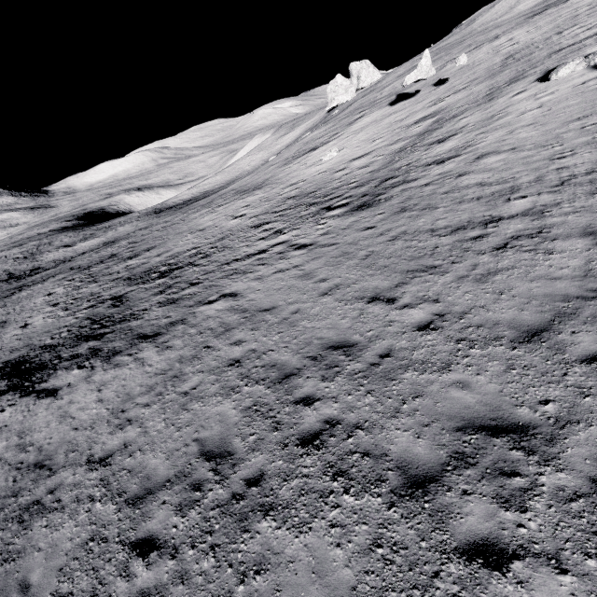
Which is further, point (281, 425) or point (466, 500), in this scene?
point (281, 425)

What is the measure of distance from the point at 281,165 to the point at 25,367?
33806mm

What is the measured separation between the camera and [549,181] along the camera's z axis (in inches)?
442

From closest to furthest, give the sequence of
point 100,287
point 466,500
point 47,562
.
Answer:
point 466,500, point 47,562, point 100,287

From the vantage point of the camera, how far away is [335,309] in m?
10.1

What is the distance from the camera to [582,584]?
345 centimetres

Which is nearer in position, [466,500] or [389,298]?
[466,500]

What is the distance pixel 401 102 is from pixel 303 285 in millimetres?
32072

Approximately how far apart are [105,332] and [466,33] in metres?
110

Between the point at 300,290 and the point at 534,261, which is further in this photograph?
the point at 300,290

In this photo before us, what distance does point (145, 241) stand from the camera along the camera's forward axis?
35.9 meters

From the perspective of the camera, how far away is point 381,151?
2386 cm

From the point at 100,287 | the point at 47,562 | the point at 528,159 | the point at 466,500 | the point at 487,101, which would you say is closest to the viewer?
the point at 466,500

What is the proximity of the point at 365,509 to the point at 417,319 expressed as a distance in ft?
16.0

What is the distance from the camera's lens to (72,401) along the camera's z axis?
11047mm

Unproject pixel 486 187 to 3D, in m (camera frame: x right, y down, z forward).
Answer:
(8.13, -4.82, 12.91)

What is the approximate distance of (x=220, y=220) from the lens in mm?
29328

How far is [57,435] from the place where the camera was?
9.62 m

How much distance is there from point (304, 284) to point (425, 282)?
4.78 metres

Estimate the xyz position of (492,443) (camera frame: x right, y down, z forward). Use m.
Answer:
(3.26, 2.43, 5.00)

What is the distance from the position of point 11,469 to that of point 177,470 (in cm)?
626

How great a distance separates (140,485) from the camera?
22.6 ft

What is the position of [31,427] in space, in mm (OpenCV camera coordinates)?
(-9387, 4538, 10484)
